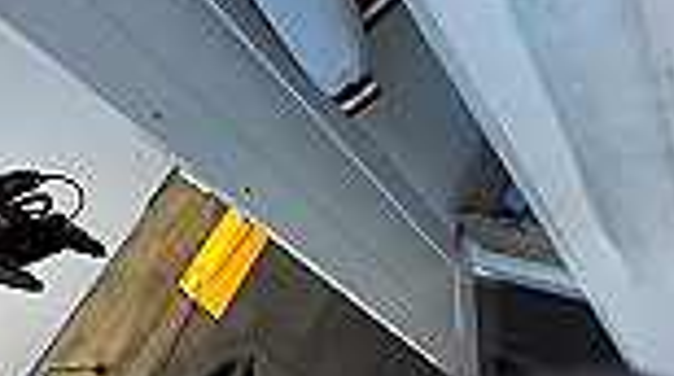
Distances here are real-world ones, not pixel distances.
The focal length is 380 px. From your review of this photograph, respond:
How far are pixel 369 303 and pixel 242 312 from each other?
1.21m

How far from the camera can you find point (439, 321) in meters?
0.97

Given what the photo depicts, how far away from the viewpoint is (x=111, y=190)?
203.8cm

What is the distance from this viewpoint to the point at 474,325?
3.712 ft

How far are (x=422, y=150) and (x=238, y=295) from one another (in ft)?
4.27

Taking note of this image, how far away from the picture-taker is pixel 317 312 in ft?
5.05

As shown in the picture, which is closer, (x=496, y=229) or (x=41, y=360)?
(x=496, y=229)

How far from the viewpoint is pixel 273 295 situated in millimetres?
1752

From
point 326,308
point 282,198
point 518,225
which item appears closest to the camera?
point 282,198

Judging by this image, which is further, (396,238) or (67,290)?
(67,290)

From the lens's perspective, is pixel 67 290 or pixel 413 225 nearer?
pixel 413 225

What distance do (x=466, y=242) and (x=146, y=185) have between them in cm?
177.7

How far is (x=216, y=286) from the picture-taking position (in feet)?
6.71

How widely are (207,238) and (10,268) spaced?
206.4 cm

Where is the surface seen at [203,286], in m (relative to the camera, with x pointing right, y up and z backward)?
(-0.745, -0.549, -2.088)

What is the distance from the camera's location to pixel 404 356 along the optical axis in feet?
4.03

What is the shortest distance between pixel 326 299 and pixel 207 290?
84.8cm

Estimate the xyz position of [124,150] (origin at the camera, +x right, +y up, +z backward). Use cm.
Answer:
(-118.6, 20.8, -206.1)

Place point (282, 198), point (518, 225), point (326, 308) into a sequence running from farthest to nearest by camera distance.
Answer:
point (326, 308) → point (518, 225) → point (282, 198)

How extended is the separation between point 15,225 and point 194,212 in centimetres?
240.5

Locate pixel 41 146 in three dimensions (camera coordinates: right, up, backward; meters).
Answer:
(-1.478, 0.208, -1.814)

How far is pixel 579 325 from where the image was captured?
1.03 metres

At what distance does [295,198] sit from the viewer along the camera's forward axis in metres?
0.69
